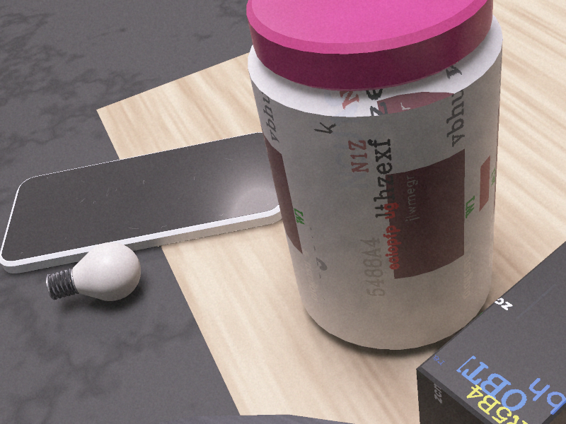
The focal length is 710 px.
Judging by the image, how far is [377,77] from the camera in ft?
0.626

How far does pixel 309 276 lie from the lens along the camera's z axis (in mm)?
262

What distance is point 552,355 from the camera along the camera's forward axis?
0.519 feet

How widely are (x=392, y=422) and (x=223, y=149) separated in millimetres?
178

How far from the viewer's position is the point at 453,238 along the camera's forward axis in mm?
234

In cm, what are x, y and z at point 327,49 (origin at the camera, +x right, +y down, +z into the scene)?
(1.2, -4.3, 18.9)

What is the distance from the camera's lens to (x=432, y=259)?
23.6 centimetres

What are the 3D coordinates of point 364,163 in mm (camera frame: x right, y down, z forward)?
(24, -14, 208)

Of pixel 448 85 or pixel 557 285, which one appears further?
pixel 448 85

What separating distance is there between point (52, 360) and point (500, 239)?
0.198m

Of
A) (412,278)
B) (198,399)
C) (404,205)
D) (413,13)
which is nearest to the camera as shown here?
(413,13)

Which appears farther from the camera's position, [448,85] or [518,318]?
[448,85]

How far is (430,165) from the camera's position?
210 mm

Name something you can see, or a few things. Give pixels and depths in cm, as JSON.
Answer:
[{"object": "bulb", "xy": [99, 274], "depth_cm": 30.1}]

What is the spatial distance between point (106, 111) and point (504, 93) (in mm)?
235

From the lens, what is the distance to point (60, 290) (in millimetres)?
309

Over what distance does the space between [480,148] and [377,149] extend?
37mm

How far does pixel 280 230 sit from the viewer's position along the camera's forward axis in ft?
1.096
